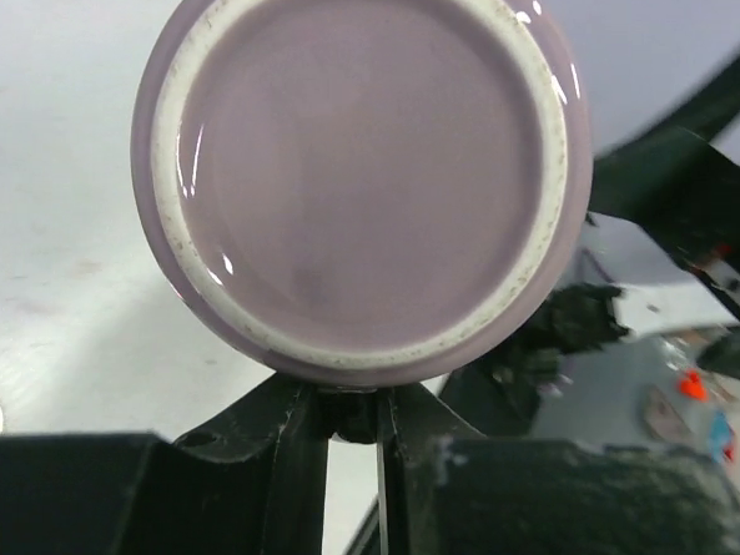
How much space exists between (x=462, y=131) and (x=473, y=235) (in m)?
0.02

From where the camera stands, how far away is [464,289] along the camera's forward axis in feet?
0.30

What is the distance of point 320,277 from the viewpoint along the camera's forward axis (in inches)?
3.70

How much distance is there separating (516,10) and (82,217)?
1.333 ft

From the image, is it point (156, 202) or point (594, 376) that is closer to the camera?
point (156, 202)

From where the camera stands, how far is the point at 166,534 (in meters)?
0.04

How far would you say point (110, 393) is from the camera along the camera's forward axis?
0.38 meters

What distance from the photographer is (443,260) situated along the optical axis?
3.62 inches

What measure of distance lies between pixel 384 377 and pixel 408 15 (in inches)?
2.53

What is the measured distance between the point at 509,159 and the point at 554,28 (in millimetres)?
23

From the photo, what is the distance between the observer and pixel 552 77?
8.4 centimetres

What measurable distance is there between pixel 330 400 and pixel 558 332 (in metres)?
0.56

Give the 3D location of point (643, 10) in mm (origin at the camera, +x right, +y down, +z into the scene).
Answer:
(341, -333, 615)

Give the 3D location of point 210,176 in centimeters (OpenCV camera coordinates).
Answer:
(-3.0, -1.9, 9.3)

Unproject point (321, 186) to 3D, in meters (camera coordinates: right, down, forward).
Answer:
(-0.009, -0.017, 0.092)

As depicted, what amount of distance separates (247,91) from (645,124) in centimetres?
75.7

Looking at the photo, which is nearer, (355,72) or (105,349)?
(355,72)

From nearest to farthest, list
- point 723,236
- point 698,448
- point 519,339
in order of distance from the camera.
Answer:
point 723,236 → point 519,339 → point 698,448

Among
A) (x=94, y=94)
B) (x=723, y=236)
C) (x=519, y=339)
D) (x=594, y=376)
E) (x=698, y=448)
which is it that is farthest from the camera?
(x=698, y=448)

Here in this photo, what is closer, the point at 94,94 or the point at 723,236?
the point at 723,236

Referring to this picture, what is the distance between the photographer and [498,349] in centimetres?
63.0

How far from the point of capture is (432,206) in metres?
0.09

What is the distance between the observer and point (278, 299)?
94mm
